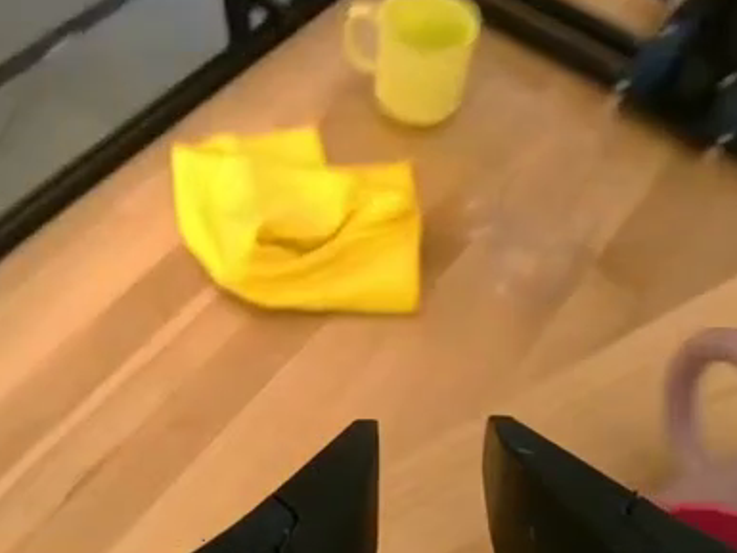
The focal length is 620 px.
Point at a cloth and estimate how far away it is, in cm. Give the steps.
Pixel: (301, 226)
Edges: (177, 221), (420, 221)
Apparent size = 420 − 177 = 243 px
Real size ≈ 20.5 cm
Depth = focal length × real size ÷ apparent size = 620 × 20.5 ÷ 243 = 52.3 cm
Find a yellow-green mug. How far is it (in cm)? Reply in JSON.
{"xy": [424, 20], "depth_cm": 54.9}
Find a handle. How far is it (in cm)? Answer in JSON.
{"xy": [360, 58], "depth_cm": 62.0}
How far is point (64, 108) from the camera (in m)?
1.75
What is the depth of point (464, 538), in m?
0.28
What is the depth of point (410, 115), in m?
0.58
